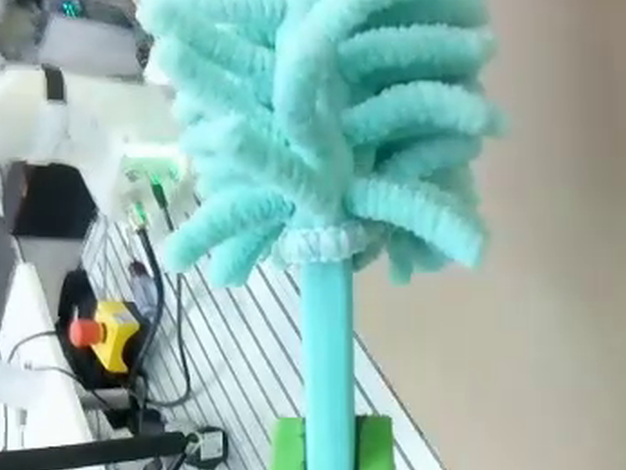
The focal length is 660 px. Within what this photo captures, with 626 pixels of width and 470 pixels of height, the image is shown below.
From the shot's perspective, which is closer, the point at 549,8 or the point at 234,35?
the point at 234,35

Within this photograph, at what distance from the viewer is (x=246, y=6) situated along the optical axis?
0.357 ft

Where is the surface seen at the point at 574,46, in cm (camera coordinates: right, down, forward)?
(13.2, -9.8, 30.8)

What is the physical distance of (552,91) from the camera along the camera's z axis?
1.041 ft

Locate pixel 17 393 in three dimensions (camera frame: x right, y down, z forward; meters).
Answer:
(-0.466, 0.241, 0.938)

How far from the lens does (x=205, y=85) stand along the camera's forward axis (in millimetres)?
108

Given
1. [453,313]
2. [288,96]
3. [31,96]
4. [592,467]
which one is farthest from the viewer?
[31,96]

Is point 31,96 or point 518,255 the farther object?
point 31,96

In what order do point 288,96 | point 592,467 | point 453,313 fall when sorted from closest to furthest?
1. point 288,96
2. point 592,467
3. point 453,313

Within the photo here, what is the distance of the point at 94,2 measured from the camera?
84.13 inches

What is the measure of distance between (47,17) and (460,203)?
2.335 metres

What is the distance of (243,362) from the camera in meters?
0.730

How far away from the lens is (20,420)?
100.2 cm

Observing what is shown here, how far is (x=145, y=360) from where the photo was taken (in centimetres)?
87.6

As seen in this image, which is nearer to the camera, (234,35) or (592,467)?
(234,35)

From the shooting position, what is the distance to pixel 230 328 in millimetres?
746

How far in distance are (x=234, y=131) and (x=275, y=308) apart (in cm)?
59.4

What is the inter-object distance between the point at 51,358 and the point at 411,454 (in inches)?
26.99

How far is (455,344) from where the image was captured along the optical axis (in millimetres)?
356

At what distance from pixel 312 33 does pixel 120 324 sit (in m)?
0.827

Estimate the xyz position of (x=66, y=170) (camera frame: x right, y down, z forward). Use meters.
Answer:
(-0.811, -0.220, 2.054)

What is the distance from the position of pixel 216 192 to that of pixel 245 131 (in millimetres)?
19

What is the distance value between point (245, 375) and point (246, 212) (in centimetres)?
63.0
